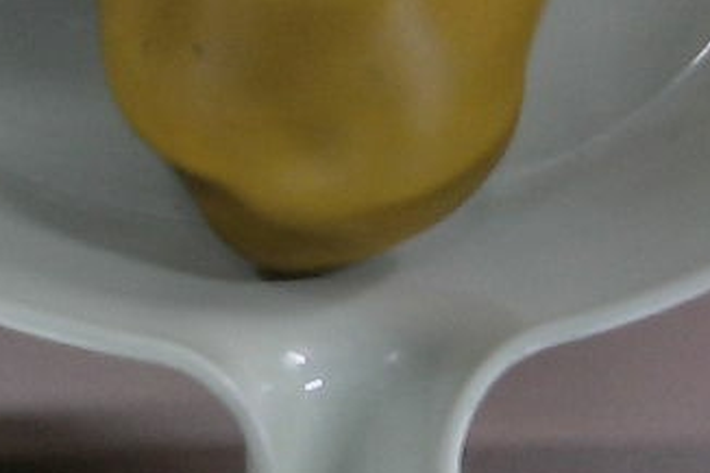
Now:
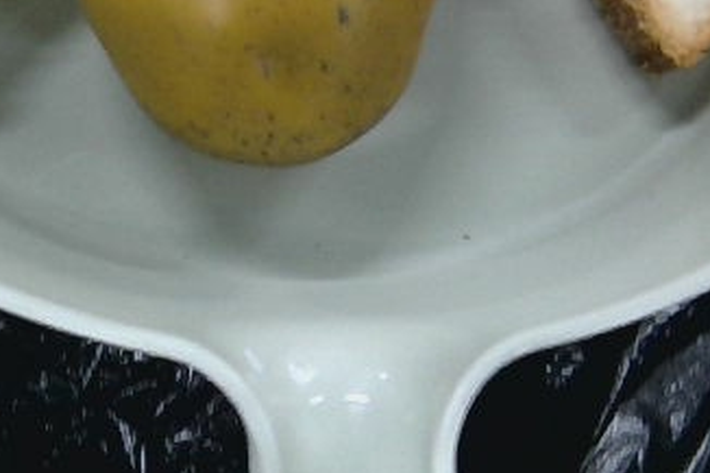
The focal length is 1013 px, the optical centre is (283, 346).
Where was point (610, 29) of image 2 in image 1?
out of view
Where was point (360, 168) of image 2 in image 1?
out of view
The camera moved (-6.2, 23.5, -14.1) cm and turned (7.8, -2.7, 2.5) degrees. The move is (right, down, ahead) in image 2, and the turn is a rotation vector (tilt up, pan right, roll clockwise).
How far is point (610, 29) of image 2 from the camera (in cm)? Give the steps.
Match in image 1: out of view, so can't triangulate
Depth: about 20.1 cm
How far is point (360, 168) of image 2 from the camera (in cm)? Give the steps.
Match in image 1: out of view, so can't triangulate
Depth: about 20.2 cm
